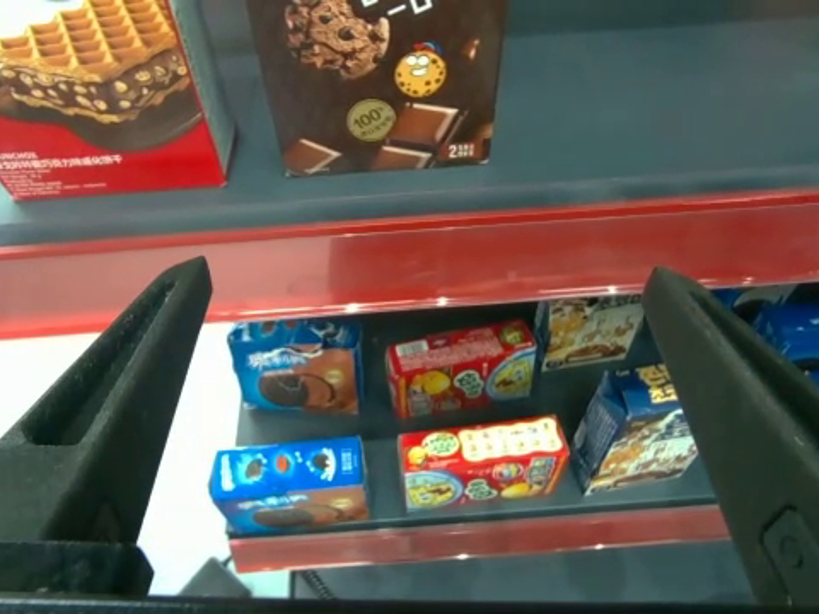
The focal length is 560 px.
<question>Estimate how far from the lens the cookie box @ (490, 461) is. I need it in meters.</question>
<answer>About 0.455 meters</answer>
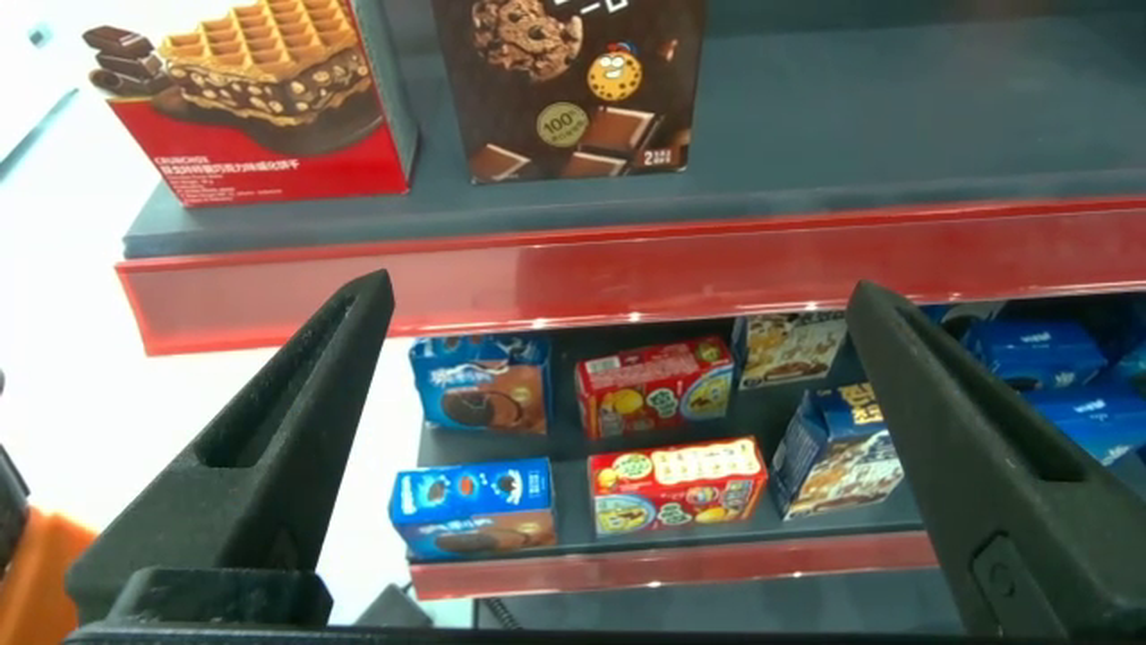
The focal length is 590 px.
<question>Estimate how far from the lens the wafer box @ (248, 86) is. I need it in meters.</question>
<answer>About 0.183 meters</answer>
